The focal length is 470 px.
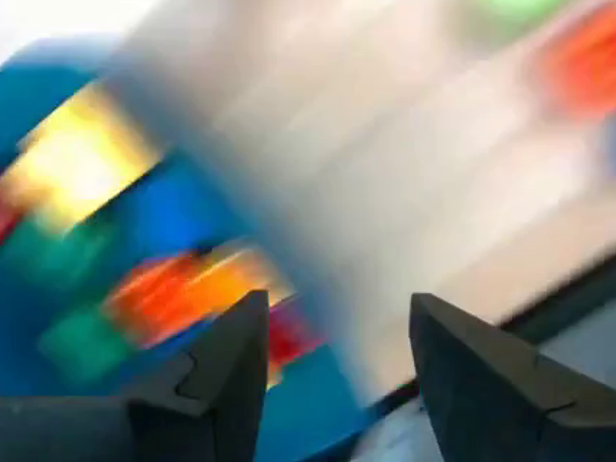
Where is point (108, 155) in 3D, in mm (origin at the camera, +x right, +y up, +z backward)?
(-78, 30, -180)

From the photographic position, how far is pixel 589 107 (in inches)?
8.25

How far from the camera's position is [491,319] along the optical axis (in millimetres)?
264

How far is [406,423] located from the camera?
0.988 ft

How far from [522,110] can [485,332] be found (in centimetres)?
15.7

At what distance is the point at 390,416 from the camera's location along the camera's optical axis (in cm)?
29.8

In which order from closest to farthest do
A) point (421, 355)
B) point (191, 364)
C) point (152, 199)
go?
point (191, 364) < point (421, 355) < point (152, 199)

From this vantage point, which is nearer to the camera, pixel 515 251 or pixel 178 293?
pixel 178 293

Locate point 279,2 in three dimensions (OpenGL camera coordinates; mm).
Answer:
(-11, 89, -182)

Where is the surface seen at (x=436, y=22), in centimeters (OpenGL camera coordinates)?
(5.1, 8.4, -18.9)

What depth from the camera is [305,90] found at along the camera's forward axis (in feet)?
0.652

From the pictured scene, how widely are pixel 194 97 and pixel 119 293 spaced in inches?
3.79

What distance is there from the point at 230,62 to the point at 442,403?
0.156 m

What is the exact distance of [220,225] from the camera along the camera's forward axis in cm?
21.4

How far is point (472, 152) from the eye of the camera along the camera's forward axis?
0.216 m

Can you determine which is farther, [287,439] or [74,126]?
[287,439]

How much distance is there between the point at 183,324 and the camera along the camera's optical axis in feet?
0.739

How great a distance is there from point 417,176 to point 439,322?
0.142 metres

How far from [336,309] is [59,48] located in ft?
0.595

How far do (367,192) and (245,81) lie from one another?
75 mm

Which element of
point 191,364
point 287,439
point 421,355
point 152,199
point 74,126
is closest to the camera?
point 191,364

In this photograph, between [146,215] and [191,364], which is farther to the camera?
[146,215]

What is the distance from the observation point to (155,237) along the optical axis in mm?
211
